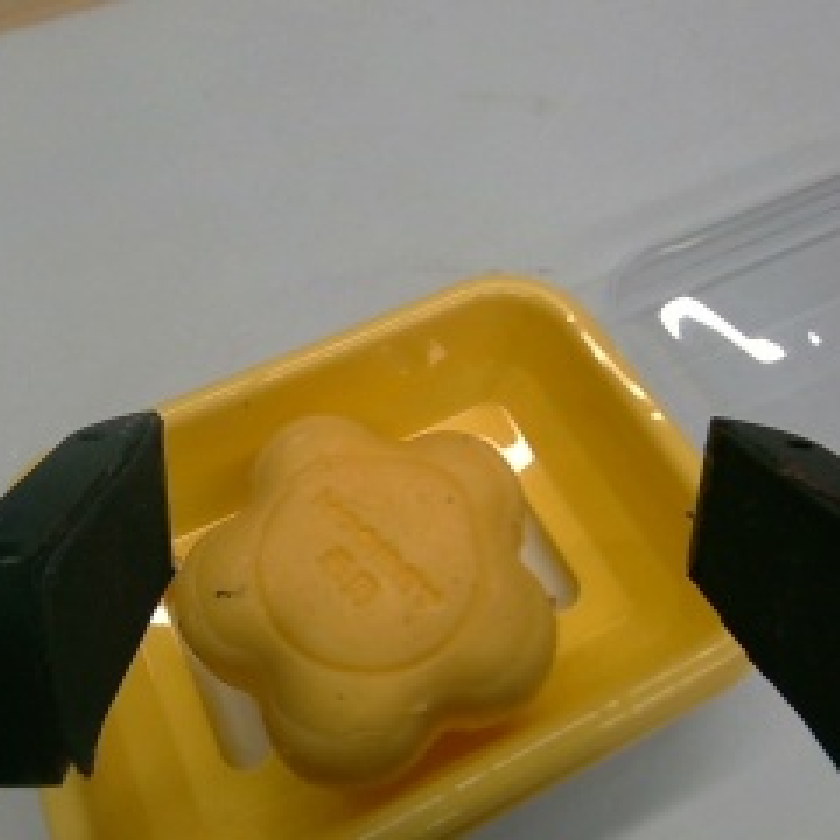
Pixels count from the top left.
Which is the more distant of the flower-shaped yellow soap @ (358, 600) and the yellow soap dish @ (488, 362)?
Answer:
The yellow soap dish.
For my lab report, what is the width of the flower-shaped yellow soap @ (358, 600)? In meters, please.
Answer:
0.057 m.
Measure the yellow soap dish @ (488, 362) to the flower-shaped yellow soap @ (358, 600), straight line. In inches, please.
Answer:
2.9 in.
